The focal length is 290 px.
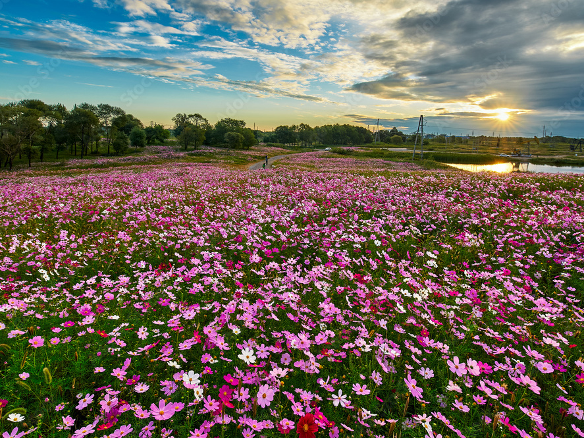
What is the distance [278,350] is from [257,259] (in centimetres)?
248

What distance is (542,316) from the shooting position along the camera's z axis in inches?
151

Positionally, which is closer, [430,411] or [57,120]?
[430,411]

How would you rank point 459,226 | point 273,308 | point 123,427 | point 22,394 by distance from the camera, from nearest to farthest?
point 123,427, point 22,394, point 273,308, point 459,226

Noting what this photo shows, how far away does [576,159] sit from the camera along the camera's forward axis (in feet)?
251

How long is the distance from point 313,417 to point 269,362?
868mm

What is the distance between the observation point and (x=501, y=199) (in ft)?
38.3

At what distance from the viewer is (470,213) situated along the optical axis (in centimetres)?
938

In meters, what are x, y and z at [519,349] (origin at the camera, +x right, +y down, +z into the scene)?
(2.87, 1.64, 3.59)

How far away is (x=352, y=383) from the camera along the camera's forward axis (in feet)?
9.21

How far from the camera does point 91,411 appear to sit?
2718mm

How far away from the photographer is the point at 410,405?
2944 millimetres

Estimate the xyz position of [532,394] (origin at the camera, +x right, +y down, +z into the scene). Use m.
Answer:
(2.51, 1.83, 2.97)

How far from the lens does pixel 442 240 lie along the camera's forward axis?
756 centimetres

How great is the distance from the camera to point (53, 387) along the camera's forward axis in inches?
105

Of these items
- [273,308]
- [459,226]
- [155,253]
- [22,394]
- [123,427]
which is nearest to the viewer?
[123,427]

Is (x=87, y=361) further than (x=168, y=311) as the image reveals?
No

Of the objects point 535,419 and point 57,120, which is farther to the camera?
point 57,120

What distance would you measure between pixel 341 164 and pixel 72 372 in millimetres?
37486

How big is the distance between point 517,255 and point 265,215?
651 cm

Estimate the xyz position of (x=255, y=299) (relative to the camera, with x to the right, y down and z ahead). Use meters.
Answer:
(-0.57, 1.24, 4.40)

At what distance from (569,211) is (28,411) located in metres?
13.3

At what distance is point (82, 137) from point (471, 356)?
7665 cm
